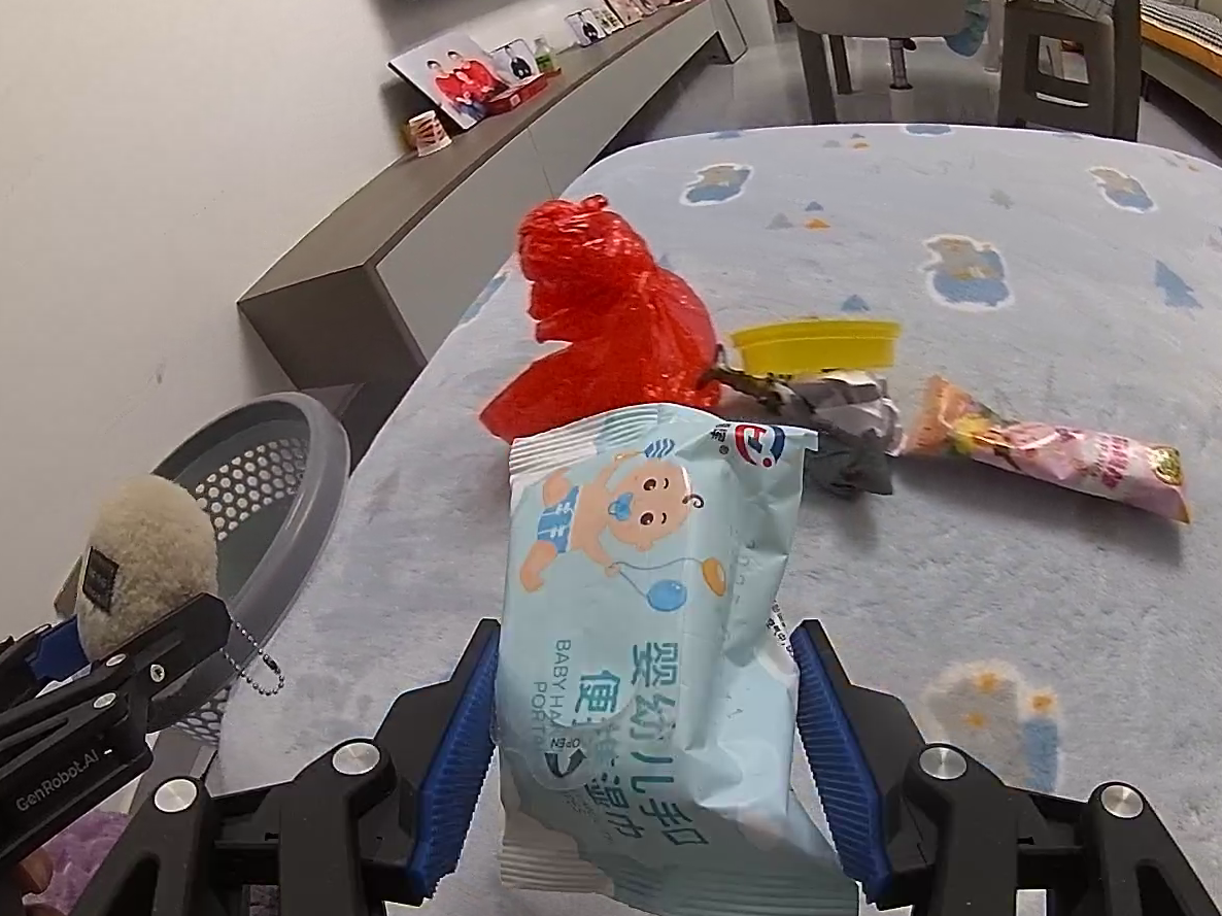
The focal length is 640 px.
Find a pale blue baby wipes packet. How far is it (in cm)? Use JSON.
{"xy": [647, 680], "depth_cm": 9.4}
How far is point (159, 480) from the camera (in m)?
0.165
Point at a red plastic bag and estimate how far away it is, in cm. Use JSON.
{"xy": [636, 327], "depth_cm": 27.3}
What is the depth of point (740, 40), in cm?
274.2
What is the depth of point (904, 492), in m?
0.247
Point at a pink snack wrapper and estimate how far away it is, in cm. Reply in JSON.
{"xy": [1111, 466], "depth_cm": 20.0}
